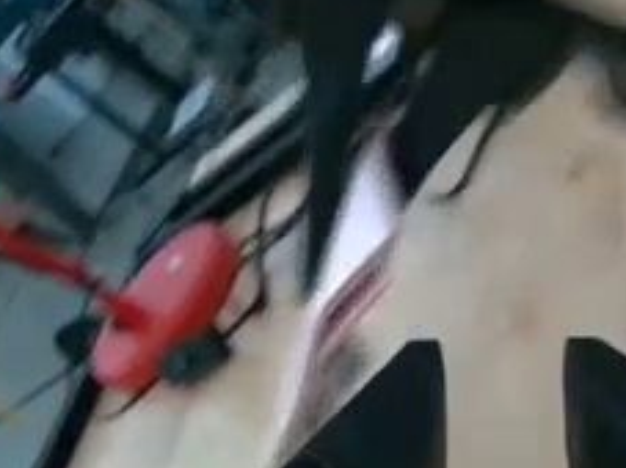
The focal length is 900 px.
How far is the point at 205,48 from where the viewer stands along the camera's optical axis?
498.7cm

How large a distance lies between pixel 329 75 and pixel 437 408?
0.136m

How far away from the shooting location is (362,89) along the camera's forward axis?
0.714 ft

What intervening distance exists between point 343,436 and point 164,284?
62.7cm

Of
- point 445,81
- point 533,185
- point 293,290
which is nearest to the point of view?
point 445,81

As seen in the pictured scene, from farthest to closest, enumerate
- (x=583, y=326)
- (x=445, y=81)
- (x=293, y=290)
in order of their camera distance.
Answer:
(x=293, y=290) > (x=583, y=326) > (x=445, y=81)

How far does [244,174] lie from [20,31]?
13.886ft

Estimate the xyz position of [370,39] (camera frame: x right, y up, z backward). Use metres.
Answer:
(0.014, 0.047, -0.213)

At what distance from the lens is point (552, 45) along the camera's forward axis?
216mm

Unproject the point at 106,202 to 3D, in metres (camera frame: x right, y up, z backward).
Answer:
(-1.192, 0.189, -5.398)

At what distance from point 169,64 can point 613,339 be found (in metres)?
4.807

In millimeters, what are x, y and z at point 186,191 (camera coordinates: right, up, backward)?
(-118, 41, -867)

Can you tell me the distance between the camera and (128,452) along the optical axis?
62.0cm

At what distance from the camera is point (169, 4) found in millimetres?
4890

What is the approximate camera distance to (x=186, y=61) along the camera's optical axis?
4.976m

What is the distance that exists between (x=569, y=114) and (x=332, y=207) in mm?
272

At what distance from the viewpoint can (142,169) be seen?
502.9 centimetres

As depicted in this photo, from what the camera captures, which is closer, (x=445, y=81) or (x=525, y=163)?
(x=445, y=81)

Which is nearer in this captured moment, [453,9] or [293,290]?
[453,9]

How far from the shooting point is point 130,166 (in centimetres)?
510.5

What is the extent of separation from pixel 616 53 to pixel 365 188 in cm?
6.9

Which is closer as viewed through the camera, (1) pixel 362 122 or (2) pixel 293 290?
(1) pixel 362 122

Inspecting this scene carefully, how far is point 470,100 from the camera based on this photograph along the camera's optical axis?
0.212 m
